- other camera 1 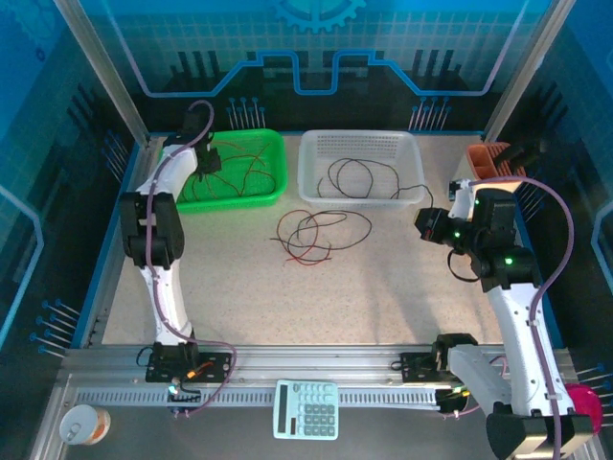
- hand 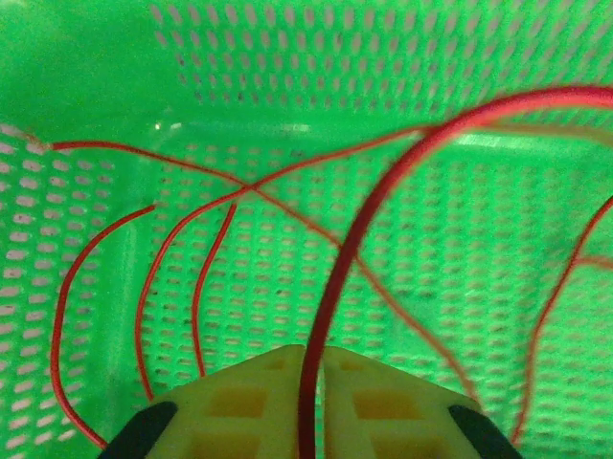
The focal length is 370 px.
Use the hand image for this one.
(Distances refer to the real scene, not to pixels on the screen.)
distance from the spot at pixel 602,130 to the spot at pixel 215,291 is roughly 201 mm
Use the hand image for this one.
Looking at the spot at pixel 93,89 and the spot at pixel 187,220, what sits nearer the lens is the spot at pixel 93,89.
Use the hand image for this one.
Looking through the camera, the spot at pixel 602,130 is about 172 mm away.
